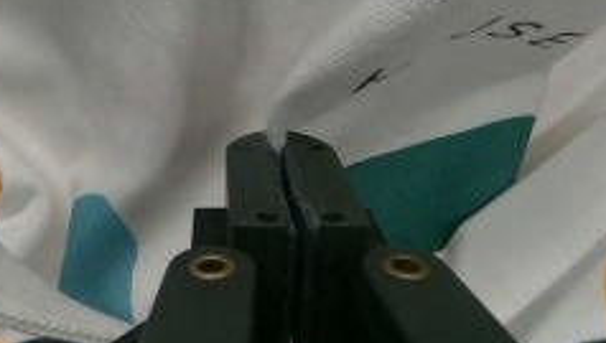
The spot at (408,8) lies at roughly 9.6 centimeters from the camera.
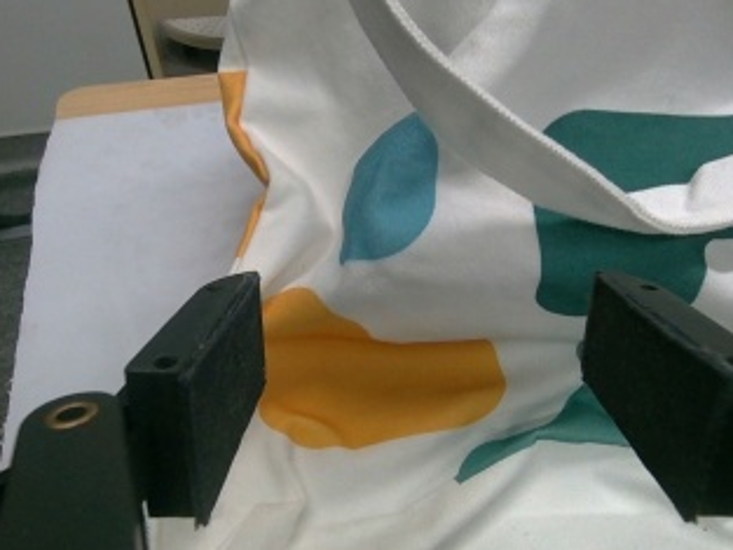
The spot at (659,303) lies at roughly 8.7 centimeters from the camera.
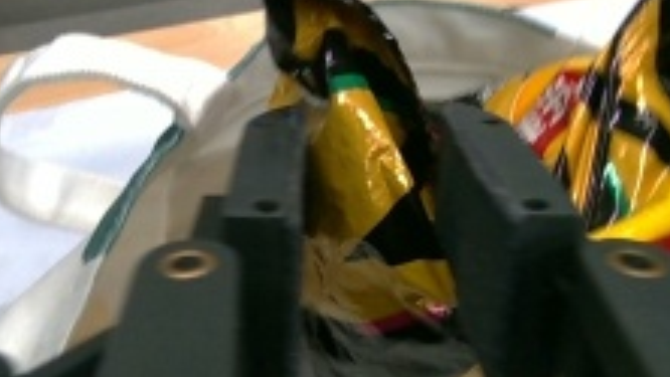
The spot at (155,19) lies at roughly 154.8 centimeters from the camera.
